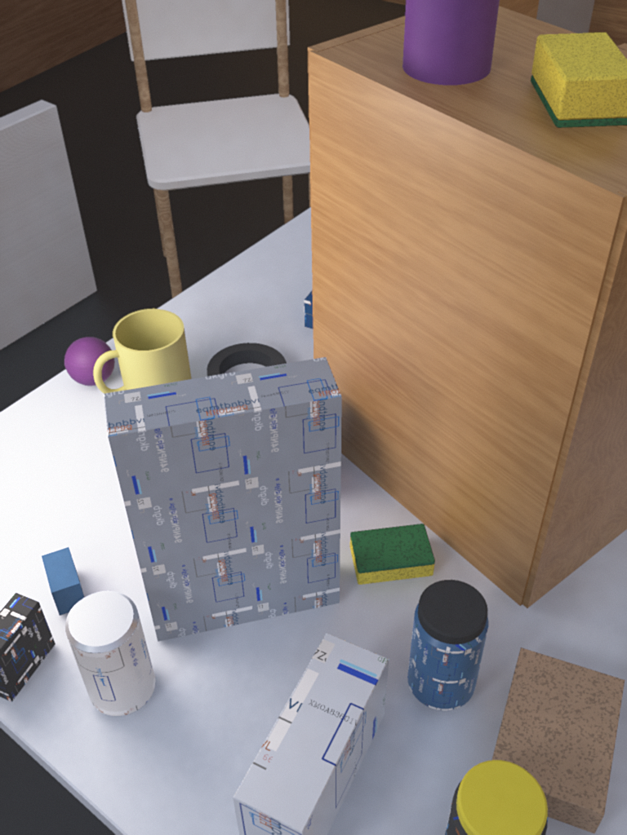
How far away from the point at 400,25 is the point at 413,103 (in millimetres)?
168

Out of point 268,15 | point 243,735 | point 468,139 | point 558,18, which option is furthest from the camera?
point 558,18

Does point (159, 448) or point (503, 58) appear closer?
point (159, 448)

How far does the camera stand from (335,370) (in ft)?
3.42

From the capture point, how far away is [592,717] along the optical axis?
81.6cm

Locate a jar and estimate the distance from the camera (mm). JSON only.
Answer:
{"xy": [447, 644], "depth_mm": 789}

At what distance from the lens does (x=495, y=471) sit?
0.88 metres

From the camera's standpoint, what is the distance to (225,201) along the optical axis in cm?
295.4

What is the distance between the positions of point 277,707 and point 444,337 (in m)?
0.40

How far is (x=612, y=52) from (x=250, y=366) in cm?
67.3

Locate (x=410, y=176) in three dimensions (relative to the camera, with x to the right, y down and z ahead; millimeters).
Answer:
(85, -213, 784)

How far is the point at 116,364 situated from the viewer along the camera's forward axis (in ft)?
4.12

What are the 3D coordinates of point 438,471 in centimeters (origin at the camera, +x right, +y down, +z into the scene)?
(13.6, 5.9, 96.2)

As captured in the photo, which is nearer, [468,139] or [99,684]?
[468,139]

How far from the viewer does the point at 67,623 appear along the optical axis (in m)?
0.81

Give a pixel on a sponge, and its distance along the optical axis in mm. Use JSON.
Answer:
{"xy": [391, 554], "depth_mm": 973}

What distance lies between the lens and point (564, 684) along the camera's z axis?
0.84 metres

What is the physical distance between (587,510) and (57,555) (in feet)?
1.84

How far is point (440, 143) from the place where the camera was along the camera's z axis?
0.73m
